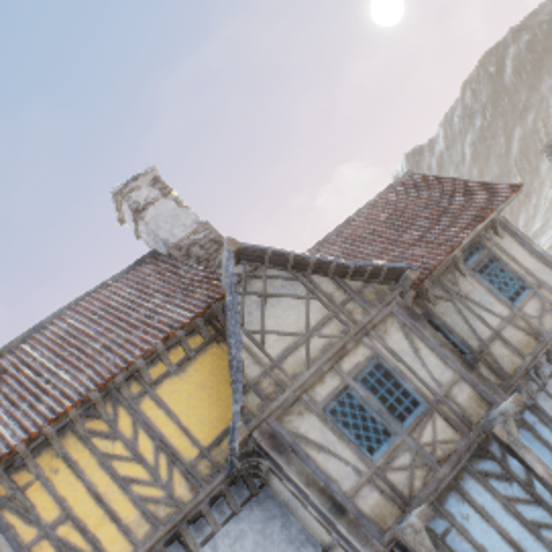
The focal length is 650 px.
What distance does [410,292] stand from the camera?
44.8 ft

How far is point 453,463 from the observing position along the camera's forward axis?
1195 cm

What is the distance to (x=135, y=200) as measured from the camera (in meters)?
17.8

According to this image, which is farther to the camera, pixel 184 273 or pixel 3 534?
pixel 184 273

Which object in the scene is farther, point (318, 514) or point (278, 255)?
point (278, 255)

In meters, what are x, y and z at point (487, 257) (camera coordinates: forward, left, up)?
(15.59, -5.24, 0.47)

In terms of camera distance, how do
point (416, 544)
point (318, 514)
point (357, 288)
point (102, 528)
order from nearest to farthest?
1. point (416, 544)
2. point (318, 514)
3. point (102, 528)
4. point (357, 288)

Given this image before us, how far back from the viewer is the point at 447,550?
37.6 ft

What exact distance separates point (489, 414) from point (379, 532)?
2.97 m

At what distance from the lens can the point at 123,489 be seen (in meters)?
12.9

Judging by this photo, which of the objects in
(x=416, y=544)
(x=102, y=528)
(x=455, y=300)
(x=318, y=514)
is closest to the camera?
(x=416, y=544)

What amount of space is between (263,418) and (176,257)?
635 cm

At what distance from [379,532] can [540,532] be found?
3.07m

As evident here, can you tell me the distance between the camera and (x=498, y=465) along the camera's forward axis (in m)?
12.3

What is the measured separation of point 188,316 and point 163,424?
2.31 m

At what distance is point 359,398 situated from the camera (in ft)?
40.8

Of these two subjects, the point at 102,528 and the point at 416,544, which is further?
the point at 102,528

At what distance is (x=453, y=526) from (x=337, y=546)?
2193 millimetres

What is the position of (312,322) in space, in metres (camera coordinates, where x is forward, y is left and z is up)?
(13.12, -0.78, -0.91)

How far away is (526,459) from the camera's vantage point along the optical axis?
1180cm

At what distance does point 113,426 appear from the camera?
13416mm

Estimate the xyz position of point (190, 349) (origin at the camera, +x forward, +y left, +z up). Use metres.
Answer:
(14.47, 1.79, -1.54)

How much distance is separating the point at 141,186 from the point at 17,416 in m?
7.08
